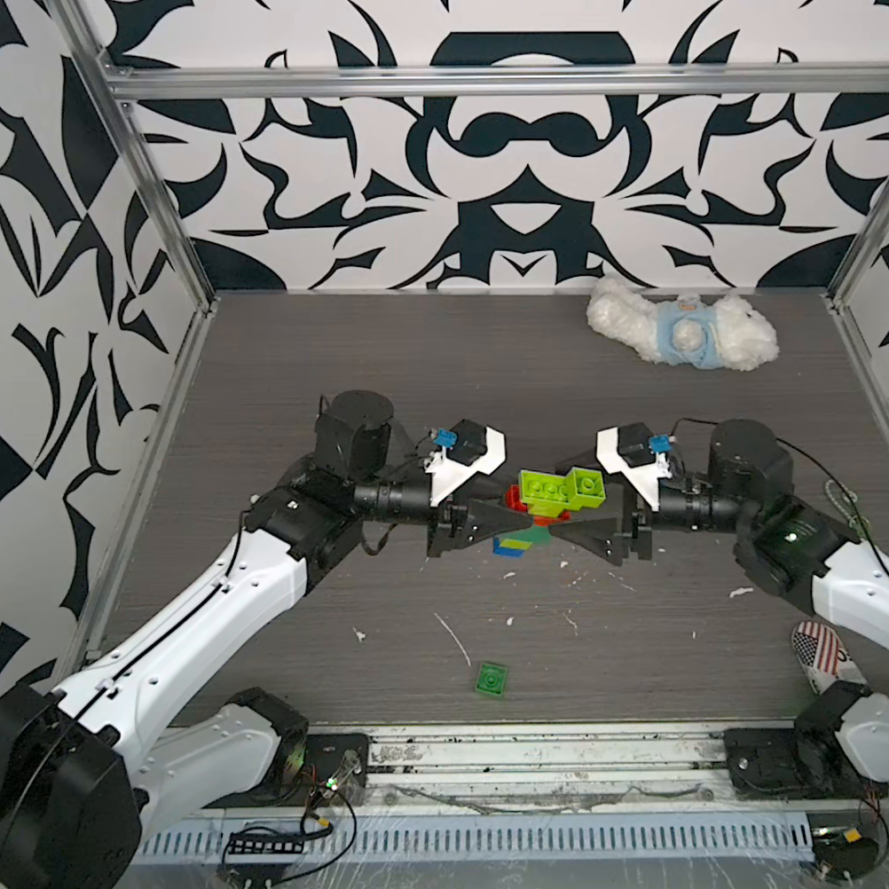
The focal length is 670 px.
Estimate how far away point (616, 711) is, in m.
0.80
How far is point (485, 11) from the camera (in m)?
0.89
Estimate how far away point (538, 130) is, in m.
1.03
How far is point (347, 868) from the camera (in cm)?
69.9
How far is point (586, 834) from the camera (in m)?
0.72
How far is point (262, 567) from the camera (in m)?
0.53
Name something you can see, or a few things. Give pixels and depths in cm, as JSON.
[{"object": "dark green small square brick", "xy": [491, 678], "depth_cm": 80.2}, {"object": "white plush toy", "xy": [686, 331], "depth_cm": 101.2}, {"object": "american flag item", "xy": [820, 652], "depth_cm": 81.0}]
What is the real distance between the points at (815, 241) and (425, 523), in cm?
91.9
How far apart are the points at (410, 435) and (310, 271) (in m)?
0.71
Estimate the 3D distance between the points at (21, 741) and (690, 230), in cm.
109.4
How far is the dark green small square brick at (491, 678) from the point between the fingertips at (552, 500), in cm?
26.6
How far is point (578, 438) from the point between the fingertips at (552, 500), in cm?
10.2
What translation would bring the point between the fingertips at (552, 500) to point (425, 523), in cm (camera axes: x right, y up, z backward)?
-12.6, -1.2, 4.4
